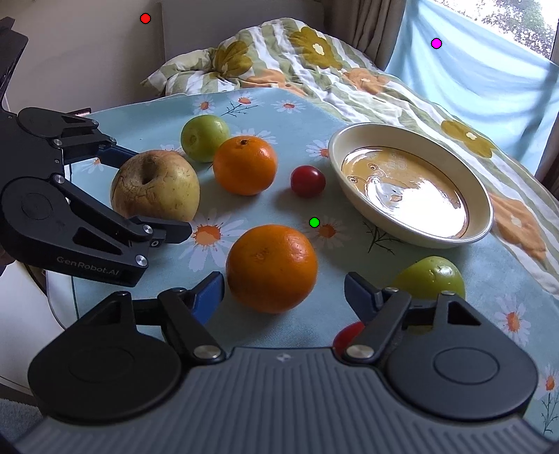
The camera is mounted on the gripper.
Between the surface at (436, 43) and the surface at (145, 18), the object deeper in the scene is the surface at (436, 43).
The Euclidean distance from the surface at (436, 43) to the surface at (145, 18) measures 1598 mm.
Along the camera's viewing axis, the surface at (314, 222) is 229 mm out.
